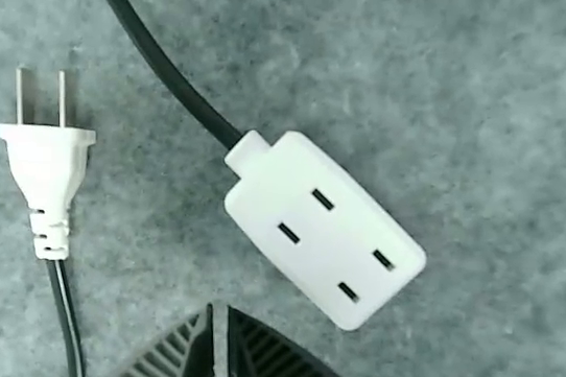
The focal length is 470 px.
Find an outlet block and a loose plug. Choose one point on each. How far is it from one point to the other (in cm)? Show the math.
Outlet block: pixel (326, 230), depth ≈ 11.9 cm
Loose plug: pixel (44, 165), depth ≈ 13.0 cm
Gap across the image ≈ 7.8 cm
Depth gap = 13.0 − 11.9 = 1.1 cm
Straight-line distance = √(gap across the image² + depth gap²) = √(7.8² + 1.1²) = 7.9 cm
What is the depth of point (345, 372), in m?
0.148
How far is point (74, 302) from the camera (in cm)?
15.2
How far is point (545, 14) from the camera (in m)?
0.121
